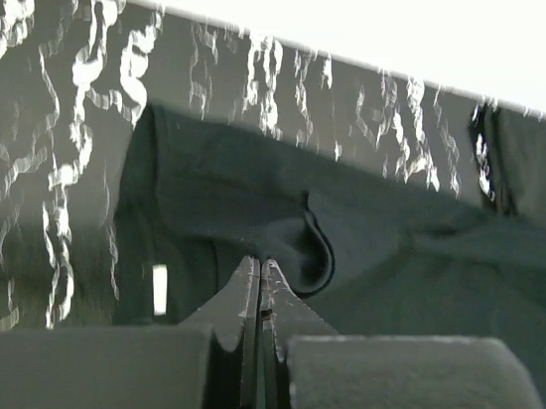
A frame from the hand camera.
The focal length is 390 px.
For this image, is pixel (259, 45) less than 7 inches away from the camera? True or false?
false
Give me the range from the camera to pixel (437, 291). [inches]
I'd estimate 16.6 inches.
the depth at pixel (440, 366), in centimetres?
3.5 centimetres from the camera.
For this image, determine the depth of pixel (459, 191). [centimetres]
It's about 48.9 centimetres away.
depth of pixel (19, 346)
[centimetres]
About 3.7 centimetres from the camera.
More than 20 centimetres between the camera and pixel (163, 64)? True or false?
true
